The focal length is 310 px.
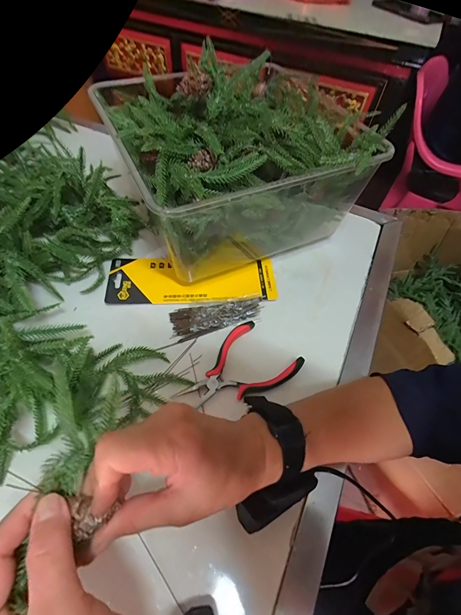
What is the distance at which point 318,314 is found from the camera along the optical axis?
1.324 feet

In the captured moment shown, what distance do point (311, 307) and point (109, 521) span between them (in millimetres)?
312

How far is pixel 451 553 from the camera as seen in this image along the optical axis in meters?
0.32

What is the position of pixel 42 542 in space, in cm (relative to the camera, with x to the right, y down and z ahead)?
(-9.7, 12.1, 16.0)

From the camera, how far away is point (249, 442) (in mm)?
224

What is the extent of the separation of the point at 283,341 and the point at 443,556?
27.7cm

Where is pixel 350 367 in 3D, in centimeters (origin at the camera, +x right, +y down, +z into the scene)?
(14.3, 7.1, 36.6)

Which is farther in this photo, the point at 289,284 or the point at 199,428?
the point at 289,284

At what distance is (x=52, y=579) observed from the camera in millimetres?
151

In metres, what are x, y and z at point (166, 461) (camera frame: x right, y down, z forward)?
(-0.037, 0.089, 0.178)

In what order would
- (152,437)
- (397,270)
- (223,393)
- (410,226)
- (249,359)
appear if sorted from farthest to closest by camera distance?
(397,270) > (410,226) > (249,359) > (223,393) > (152,437)

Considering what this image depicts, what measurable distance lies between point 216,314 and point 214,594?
25.9 cm

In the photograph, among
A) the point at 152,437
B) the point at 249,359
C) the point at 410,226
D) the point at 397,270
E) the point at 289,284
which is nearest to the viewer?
the point at 152,437

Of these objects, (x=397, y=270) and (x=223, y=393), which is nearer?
(x=223, y=393)

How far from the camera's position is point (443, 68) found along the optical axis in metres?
1.14

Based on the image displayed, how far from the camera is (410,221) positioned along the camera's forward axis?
104.5cm

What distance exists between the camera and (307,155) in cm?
35.1

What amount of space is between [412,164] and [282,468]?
1.40 m

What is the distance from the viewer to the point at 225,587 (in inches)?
9.86

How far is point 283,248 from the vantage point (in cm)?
44.6

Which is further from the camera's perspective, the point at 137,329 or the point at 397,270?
the point at 397,270

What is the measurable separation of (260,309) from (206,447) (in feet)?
0.75

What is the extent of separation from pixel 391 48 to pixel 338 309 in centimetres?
60.3
